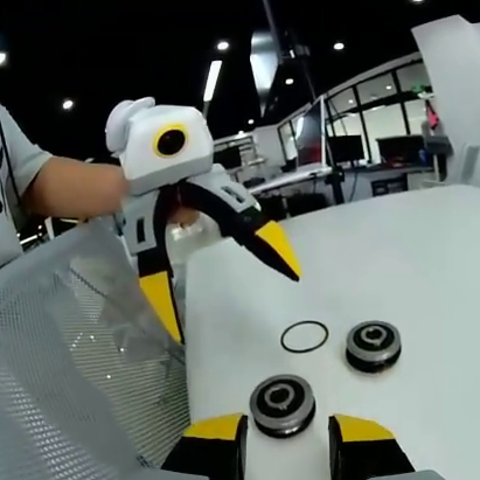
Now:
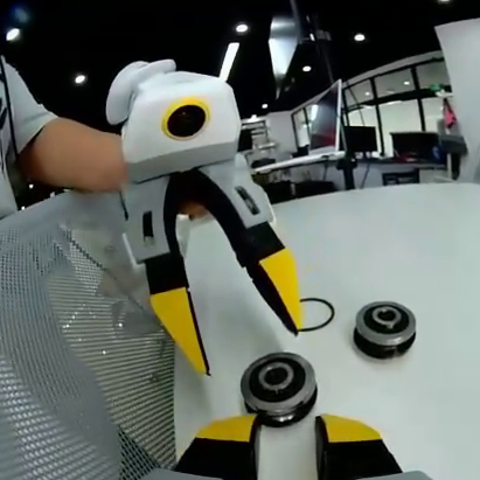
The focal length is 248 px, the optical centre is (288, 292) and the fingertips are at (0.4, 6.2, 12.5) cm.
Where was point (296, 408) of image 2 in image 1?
[299, 421]
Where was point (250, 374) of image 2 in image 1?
[257, 395]
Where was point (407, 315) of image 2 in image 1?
[392, 332]
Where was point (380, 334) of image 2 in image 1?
[369, 352]
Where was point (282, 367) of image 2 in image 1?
[284, 387]
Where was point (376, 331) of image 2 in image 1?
[365, 349]
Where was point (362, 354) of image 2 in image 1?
[354, 370]
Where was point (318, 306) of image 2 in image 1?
[313, 328]
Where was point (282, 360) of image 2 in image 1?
[283, 381]
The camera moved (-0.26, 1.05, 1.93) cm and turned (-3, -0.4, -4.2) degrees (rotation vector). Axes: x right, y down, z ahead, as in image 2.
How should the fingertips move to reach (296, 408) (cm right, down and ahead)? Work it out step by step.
Match in image 1: (299, 421)
Lens distortion: too large to triangulate
Depth ≈ 11.7 cm
Right of the camera ≈ 0.4 cm
Down from the camera ≈ 5.9 cm
From the fingertips = (right, down, depth) - fingertips = (0.4, 5.9, 11.7) - (0.4, 6.2, 12.5) = (0.0, -0.3, -0.8) cm
Between the fingers? yes
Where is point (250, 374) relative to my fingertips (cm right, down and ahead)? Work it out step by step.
Match in image 1: (257, 395)
Lens distortion: small
Without the rotation = (257, 395) rotated by (3, 0.4, 4.2) degrees = (253, 378)
Disparity in y = 378 - 374 = 4 px, too small to triangulate
Depth ≈ 13.5 cm
Right of the camera ≈ -2.2 cm
Down from the camera ≈ 4.7 cm
From the fingertips = (right, down, depth) - fingertips = (-2.2, 4.7, 13.5) - (0.4, 6.2, 12.5) = (-2.6, -1.5, 1.0) cm
Between the fingers? maybe
